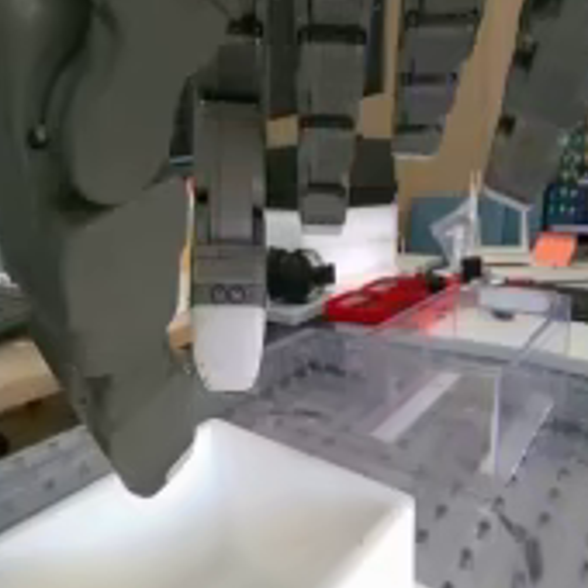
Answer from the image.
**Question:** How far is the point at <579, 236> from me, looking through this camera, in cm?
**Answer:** about 98.4 centimetres

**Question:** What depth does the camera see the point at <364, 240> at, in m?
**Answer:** about 1.350 metres

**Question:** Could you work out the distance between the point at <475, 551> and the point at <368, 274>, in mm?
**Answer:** about 1117 millimetres

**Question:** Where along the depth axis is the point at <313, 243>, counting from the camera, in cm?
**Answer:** about 122.2 centimetres

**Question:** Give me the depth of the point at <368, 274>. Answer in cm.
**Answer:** about 134.1 centimetres

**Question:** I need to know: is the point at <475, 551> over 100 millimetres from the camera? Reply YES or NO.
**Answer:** YES

